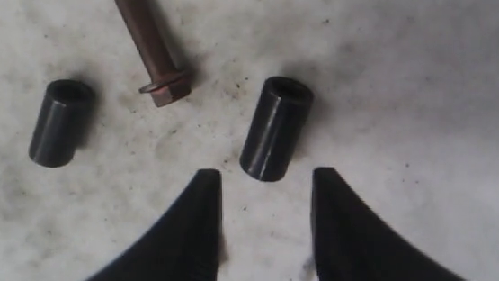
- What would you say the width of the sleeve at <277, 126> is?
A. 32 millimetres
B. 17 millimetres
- B. 17 millimetres
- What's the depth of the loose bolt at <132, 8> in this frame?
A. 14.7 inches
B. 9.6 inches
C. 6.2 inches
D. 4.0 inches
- C. 6.2 inches
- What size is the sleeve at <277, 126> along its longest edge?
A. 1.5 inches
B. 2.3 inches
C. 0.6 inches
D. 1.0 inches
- A. 1.5 inches
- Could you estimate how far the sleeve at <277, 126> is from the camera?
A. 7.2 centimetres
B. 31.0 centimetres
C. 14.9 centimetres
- C. 14.9 centimetres
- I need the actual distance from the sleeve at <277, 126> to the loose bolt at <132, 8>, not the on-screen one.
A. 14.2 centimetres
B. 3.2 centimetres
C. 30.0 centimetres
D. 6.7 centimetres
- D. 6.7 centimetres
